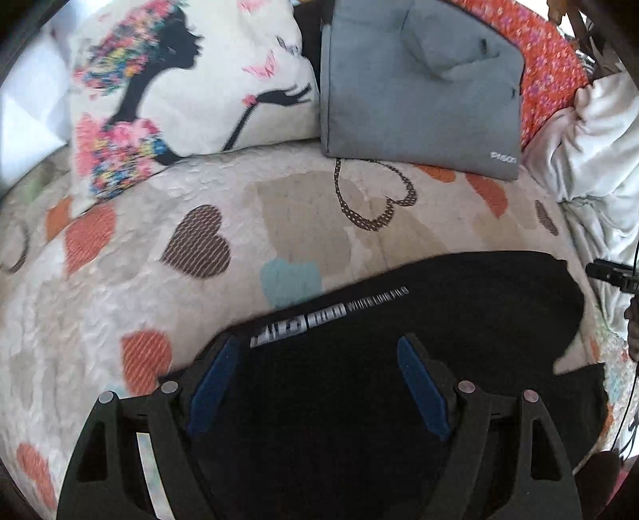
The estimated depth of the decorative pillow seen at <188, 84> from the camera is 0.18 m.
The depth of the point at <451, 153> is 0.29 m.
From where the picture was taken, the point at <132, 330> is about 0.17 m away.
Measured from the camera, the point at <347, 121> is 0.26 m away.
The 3D distance between the point at <307, 253> and the decorative pillow seen at <188, 84> comes to 0.22 m.
The 3D distance between the point at <451, 153> and the point at <129, 211> comes to 0.43 m.
The point at <129, 211> is at a depth of 0.21 m.
